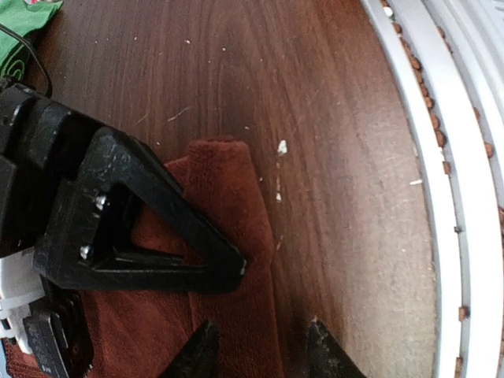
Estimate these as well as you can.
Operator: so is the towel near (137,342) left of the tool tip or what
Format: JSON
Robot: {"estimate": true}
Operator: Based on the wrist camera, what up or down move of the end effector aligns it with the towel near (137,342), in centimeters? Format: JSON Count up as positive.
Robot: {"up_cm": -5}
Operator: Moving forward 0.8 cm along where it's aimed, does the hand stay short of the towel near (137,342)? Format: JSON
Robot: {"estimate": true}
